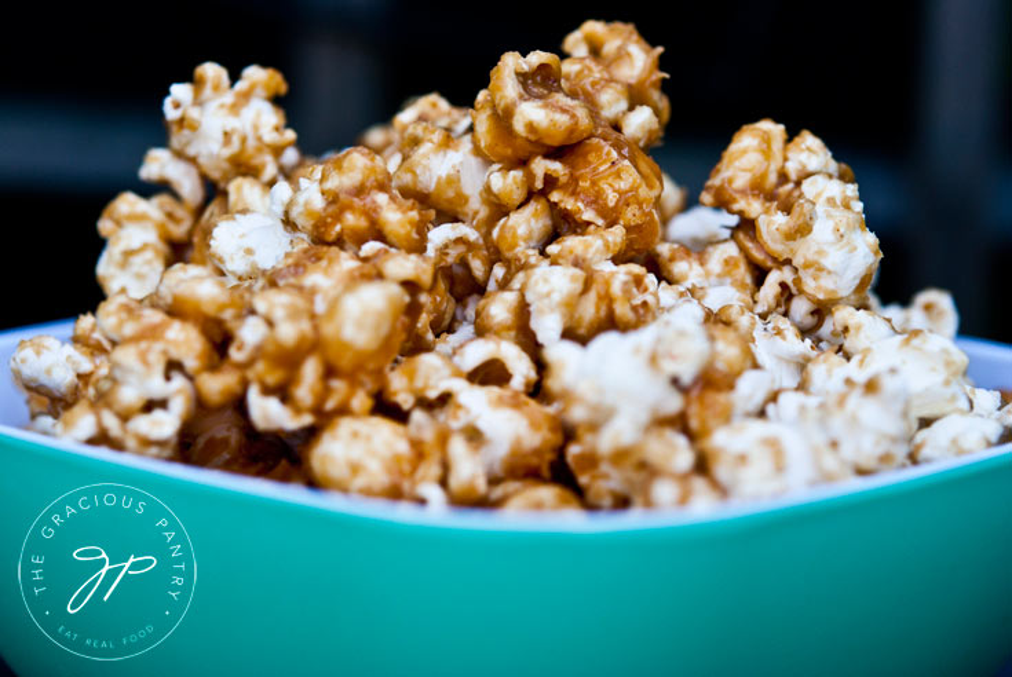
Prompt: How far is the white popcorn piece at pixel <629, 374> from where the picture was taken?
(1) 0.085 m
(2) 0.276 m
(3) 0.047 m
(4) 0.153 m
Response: (2) 0.276 m

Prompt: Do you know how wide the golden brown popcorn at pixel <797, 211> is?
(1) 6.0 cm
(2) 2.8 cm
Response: (2) 2.8 cm

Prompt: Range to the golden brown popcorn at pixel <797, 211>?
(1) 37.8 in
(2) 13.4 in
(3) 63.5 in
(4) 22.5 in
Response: (2) 13.4 in

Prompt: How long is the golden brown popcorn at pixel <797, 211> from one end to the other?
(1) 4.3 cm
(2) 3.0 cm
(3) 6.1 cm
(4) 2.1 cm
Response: (1) 4.3 cm

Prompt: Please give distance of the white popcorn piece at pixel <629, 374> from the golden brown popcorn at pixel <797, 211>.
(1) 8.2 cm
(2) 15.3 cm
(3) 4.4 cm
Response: (1) 8.2 cm

